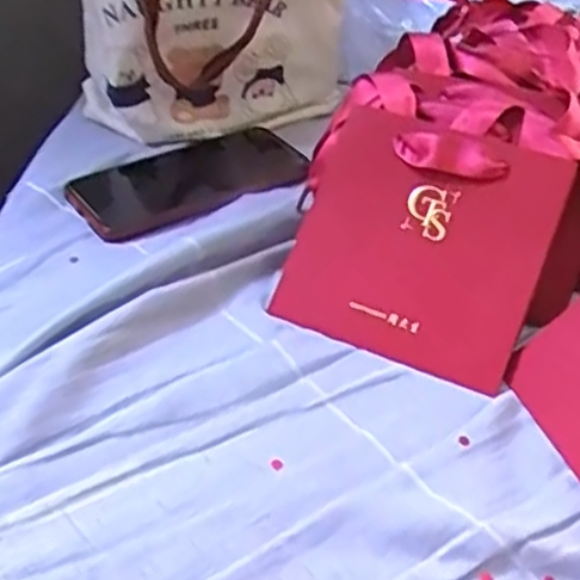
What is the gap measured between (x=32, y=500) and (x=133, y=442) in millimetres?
51

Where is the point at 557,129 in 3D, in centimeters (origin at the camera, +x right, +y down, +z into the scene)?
(15.3, -9.2, 44.7)

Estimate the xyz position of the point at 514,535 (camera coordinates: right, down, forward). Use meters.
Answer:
(0.096, 0.105, 0.343)

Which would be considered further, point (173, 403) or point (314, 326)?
point (314, 326)

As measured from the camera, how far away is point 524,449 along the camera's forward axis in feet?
1.279

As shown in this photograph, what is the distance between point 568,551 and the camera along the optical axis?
1.122 feet

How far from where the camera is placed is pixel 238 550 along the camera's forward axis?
350 mm

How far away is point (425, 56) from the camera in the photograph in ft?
1.673

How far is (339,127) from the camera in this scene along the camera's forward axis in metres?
0.496

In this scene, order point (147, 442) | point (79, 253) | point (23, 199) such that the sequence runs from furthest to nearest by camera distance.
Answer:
point (23, 199), point (79, 253), point (147, 442)

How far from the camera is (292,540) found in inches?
13.91

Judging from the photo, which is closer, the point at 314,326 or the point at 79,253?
the point at 314,326

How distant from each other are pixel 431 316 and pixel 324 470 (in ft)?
0.371

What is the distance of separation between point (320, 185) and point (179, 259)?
0.322 ft

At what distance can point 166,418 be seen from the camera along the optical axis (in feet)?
1.323

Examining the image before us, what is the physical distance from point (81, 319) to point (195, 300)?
64mm

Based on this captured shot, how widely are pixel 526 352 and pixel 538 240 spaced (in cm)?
6.2

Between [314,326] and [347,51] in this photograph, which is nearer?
[314,326]

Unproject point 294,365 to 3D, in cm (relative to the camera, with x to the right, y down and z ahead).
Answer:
(0.2, 4.1, 43.7)

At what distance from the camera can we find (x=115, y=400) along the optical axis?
41.1 centimetres

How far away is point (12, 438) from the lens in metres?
0.388

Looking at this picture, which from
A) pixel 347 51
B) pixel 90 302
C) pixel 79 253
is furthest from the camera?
pixel 347 51

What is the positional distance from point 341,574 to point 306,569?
1.5 cm
